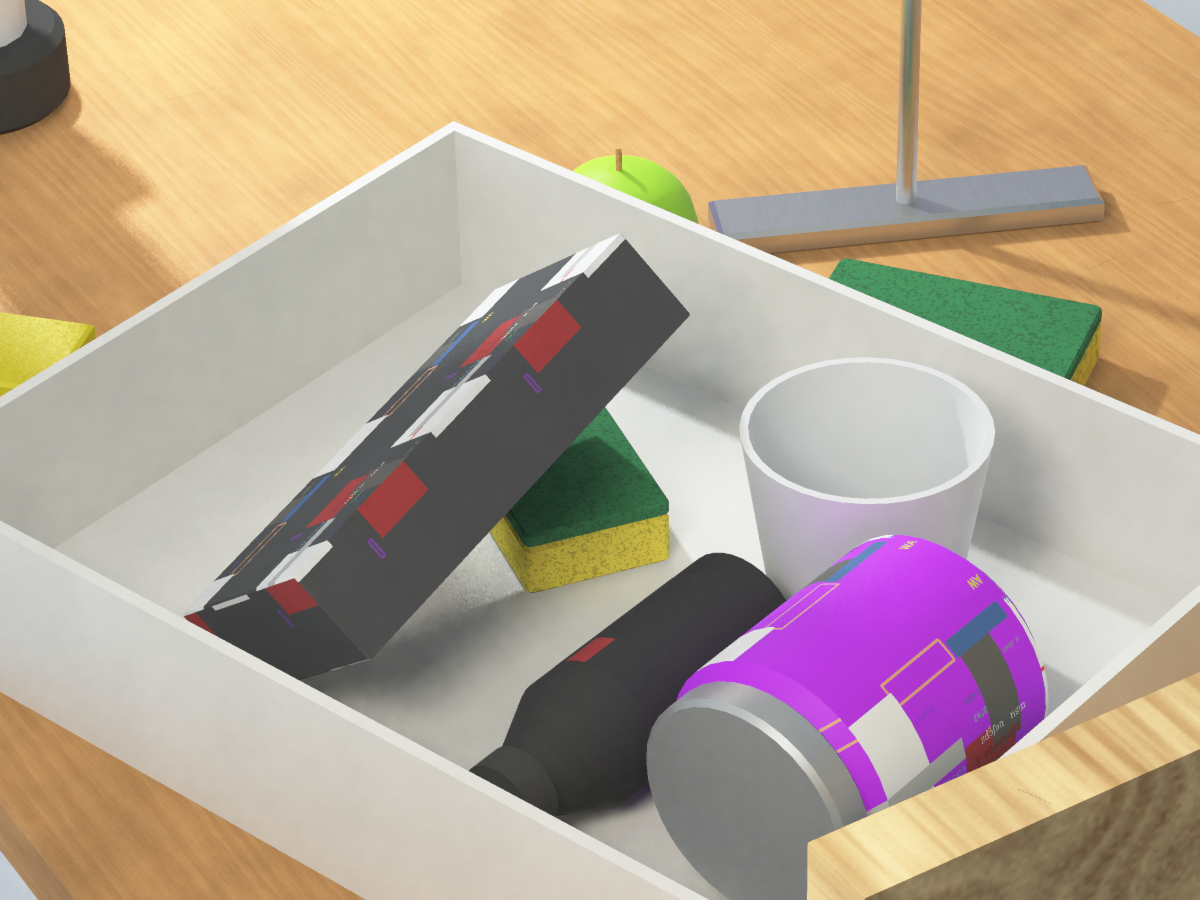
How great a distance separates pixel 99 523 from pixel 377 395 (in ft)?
0.421

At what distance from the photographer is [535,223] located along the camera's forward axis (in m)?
1.561

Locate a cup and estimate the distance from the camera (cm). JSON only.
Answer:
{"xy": [863, 455], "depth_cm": 141.8}

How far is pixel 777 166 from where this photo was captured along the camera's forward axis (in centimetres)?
168.4

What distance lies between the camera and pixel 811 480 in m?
1.417

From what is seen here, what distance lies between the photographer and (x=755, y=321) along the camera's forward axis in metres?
1.504

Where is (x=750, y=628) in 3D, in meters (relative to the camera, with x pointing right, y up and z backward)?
(0.051, -0.061, -1.354)

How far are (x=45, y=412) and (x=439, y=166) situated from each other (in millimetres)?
213

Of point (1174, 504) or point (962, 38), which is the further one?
point (962, 38)

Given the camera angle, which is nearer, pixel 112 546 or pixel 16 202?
pixel 112 546

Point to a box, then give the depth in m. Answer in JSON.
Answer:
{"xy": [441, 463], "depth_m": 1.338}

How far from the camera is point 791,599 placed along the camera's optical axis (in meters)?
1.307

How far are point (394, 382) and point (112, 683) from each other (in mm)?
241

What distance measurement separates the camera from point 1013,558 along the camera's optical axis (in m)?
1.451

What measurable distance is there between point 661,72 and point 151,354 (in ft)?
1.190

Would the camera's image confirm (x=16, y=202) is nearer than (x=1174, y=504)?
No

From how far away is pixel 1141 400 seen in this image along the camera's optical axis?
1.537 metres

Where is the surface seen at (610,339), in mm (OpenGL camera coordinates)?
(4, 38, -1377)

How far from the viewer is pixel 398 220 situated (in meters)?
1.560
